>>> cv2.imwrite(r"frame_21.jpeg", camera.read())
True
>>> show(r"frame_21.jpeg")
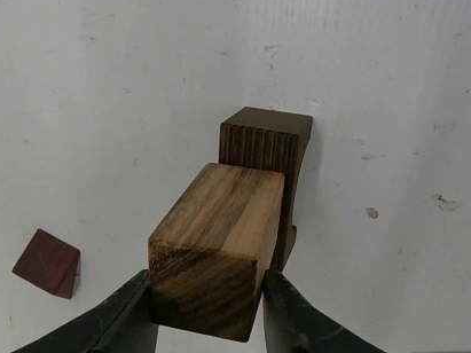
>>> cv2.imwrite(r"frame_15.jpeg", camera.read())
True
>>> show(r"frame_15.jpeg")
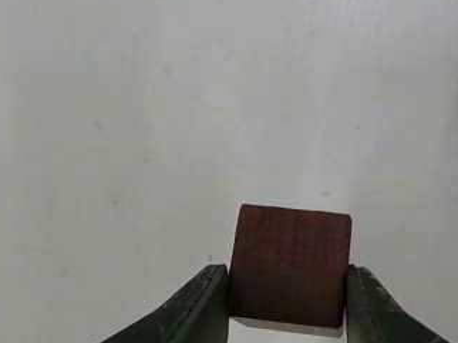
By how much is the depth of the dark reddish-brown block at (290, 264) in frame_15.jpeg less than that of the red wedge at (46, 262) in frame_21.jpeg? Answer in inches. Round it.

5 inches

